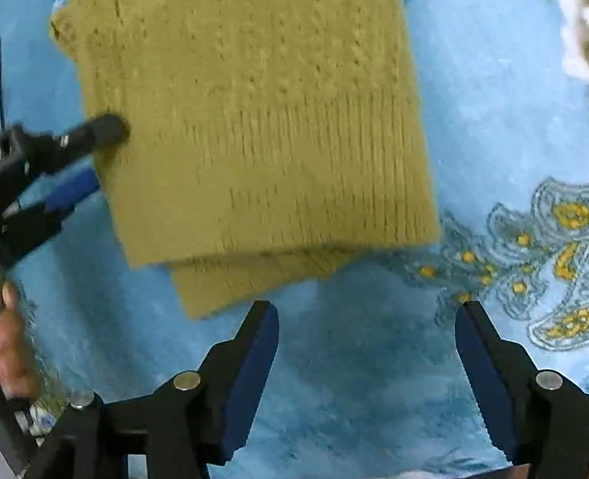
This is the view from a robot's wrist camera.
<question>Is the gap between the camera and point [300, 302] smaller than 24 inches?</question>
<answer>yes</answer>
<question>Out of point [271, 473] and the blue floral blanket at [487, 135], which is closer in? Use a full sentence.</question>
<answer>From the camera's viewpoint, the closer of point [271, 473] and the blue floral blanket at [487, 135] is the blue floral blanket at [487, 135].</answer>
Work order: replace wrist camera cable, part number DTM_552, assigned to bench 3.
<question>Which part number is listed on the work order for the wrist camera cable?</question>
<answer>The part number listed is DTM_552.</answer>
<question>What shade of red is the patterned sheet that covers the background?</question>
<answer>The patterned sheet is not red; it is blue.</answer>
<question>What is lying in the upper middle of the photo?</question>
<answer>It is a folded mustard-yellow knitted item that looks like a sweater.</answer>
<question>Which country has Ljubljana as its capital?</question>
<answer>Ljubljana is the capital of Slovenia.</answer>
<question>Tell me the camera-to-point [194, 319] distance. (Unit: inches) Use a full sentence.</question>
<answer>From the lens, point [194, 319] is about 10.4 inches away.</answer>
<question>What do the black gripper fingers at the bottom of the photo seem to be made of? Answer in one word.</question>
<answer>Plastic</answer>
